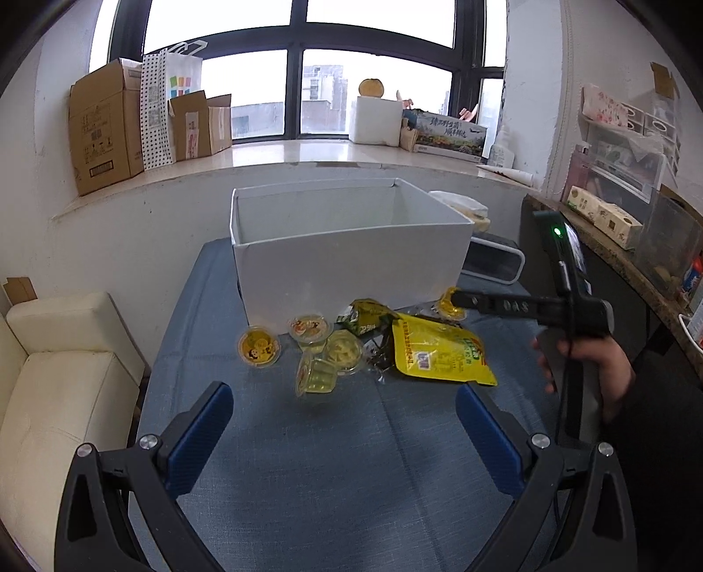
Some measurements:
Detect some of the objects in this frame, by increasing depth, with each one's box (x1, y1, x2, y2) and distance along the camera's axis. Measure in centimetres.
white box: [231, 178, 473, 334]; 25.0 cm
yellow snack bag: [392, 314, 497, 386]; 26.1 cm
green snack packet: [336, 299, 398, 336]; 27.3 cm
cardboard box: [169, 91, 232, 161]; 56.9 cm
white plastic bottle: [487, 125, 515, 169]; 71.0 cm
cardboard box: [399, 117, 418, 152]; 75.5 cm
cardboard box: [404, 110, 487, 162]; 75.7 cm
white box: [349, 96, 402, 147]; 76.0 cm

